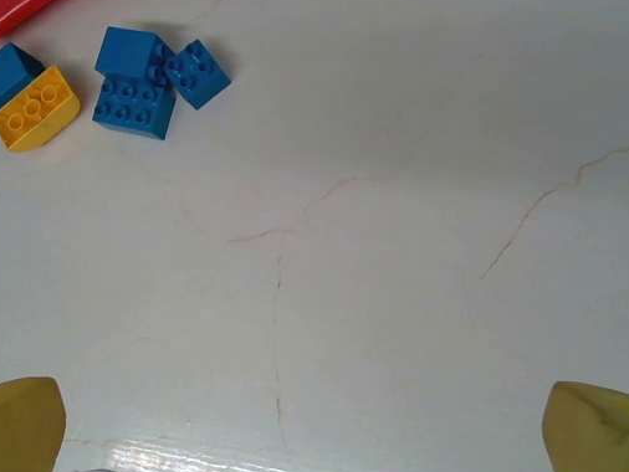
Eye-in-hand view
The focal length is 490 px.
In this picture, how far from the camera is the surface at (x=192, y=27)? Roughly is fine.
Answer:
0.35 meters
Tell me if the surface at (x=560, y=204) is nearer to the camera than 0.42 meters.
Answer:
yes
